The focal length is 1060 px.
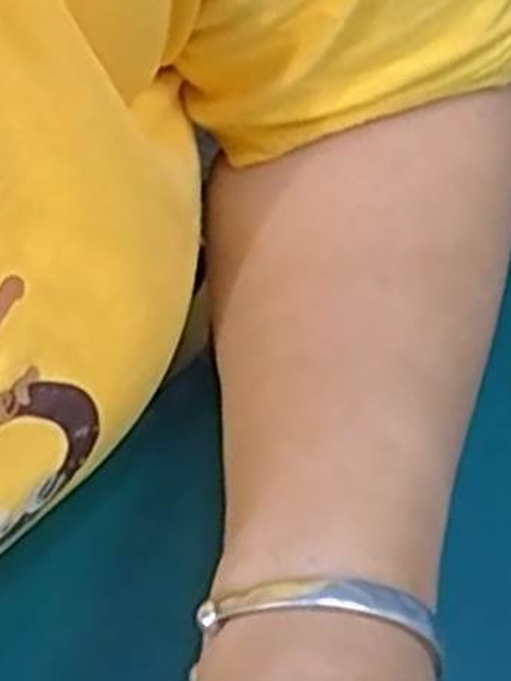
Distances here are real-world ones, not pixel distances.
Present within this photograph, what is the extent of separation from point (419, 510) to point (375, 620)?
0.095 feet

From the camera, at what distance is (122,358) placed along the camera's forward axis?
0.24 m

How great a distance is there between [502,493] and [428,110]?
0.11 m

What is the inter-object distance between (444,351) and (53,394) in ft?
0.29

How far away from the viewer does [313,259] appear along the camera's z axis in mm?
257

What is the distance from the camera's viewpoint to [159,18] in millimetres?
201

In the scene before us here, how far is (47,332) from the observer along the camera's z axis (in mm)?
218

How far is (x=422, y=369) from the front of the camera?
23.7 cm

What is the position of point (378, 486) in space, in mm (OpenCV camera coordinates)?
(25, 30, 217)

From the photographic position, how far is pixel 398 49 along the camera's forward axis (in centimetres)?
23.8

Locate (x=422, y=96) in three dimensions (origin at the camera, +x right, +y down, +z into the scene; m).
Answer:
(0.041, -0.060, 0.254)

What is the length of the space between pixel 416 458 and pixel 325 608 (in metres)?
0.04

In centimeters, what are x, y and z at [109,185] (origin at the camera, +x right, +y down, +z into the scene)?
(-2.8, -3.0, 20.5)

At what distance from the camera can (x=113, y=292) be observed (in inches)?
8.92

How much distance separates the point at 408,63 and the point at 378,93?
0.41 inches

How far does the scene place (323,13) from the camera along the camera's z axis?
0.21m

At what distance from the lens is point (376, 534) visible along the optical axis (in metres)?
0.21
